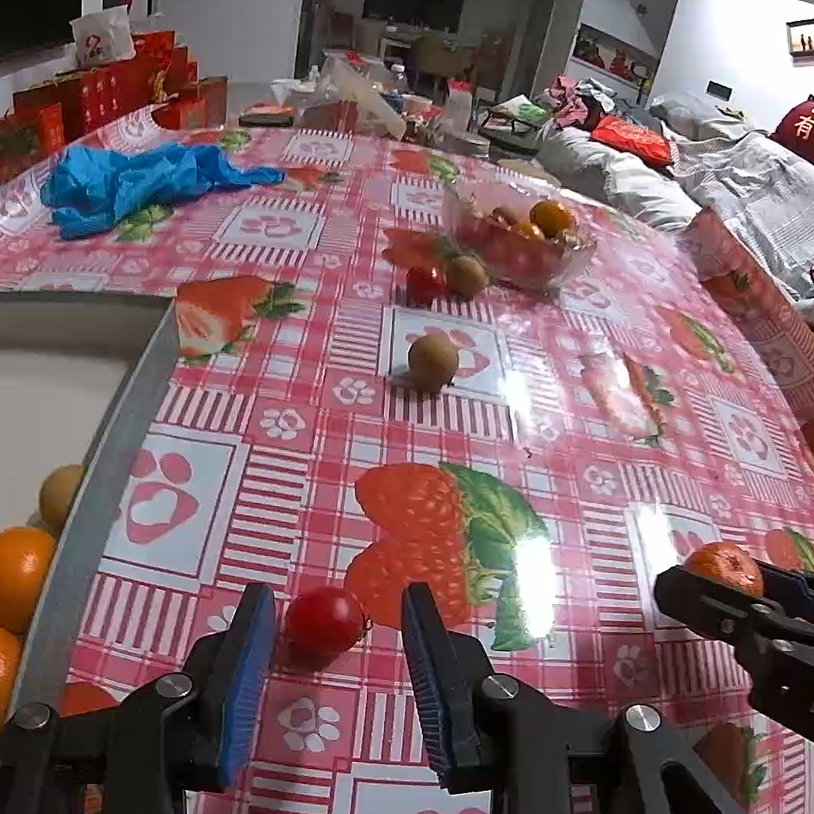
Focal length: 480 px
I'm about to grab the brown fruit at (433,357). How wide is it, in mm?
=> Close to 24 millimetres.
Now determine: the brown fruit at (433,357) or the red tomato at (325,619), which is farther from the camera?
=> The brown fruit, I'd say.
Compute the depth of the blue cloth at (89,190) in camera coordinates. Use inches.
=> I'd say 12 inches.
